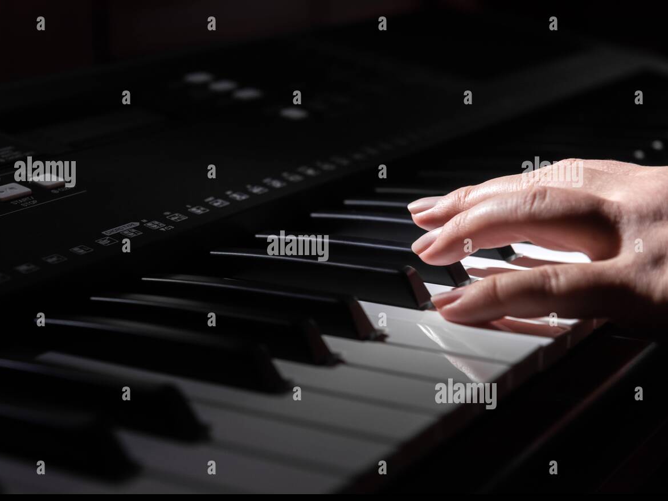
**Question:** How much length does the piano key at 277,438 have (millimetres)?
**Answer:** I'd guess 115 mm.

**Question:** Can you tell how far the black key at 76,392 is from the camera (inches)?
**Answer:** Estimated at 15.4 in.

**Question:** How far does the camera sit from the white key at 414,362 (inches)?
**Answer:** Approximately 16.5 in.

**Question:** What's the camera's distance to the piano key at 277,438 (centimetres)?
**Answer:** Roughly 37.7 cm from the viewpoint.

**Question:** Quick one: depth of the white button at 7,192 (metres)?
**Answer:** Maybe 0.485 m.

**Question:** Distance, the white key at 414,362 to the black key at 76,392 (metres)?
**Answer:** Roughly 0.111 m.

